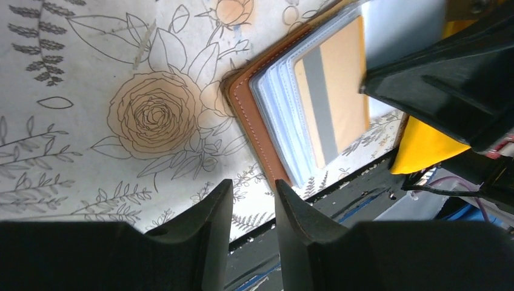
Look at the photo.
Follow the gripper's pointing line: does it get within 0.6 inches of the card holder seen at 253,121? -> No
lateral offset of the tan credit card seen at 336,91 from the gripper fingers? Measure in inches. -> Measured left/right from the fingertips, the tan credit card seen at 336,91 sits 2.0 inches to the right.
How far must I push the gripper forward so the fingertips line up with the tan credit card seen at 336,91? Measure in inches. -> Along the gripper's pointing direction, the tan credit card seen at 336,91 lies ahead of the fingertips by 1.8 inches.
How far does the hand have to reach forward to get level with the card holder seen at 253,121? Measure in inches. -> To be level with the card holder seen at 253,121, the gripper must still advance 0.7 inches.
